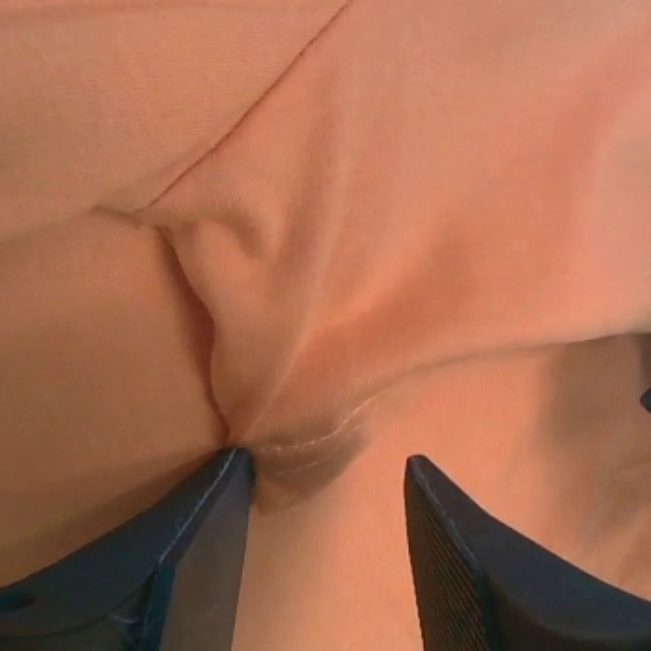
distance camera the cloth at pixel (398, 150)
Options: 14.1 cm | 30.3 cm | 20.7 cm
14.1 cm
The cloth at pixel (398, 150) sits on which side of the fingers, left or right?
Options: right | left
right
